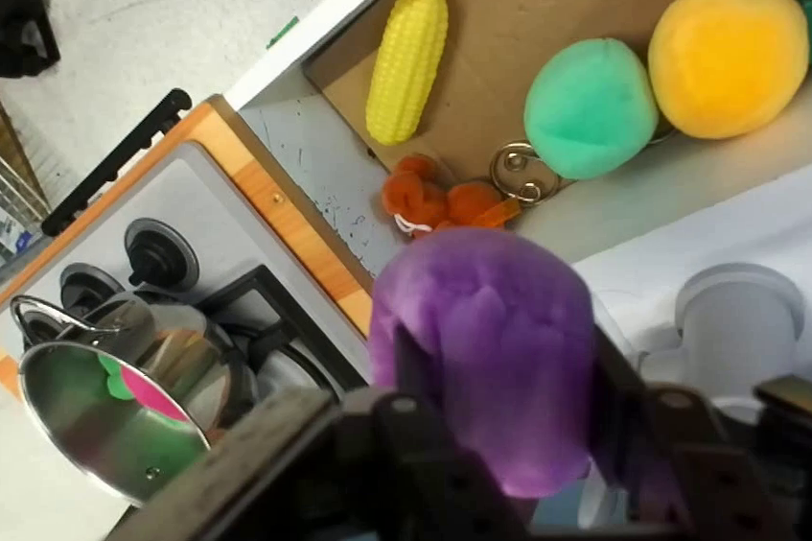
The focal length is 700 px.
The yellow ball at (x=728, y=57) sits 0.316 meters from the camera.
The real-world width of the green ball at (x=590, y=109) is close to 0.067 meters.
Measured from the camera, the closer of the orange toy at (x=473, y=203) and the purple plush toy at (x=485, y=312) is the purple plush toy.
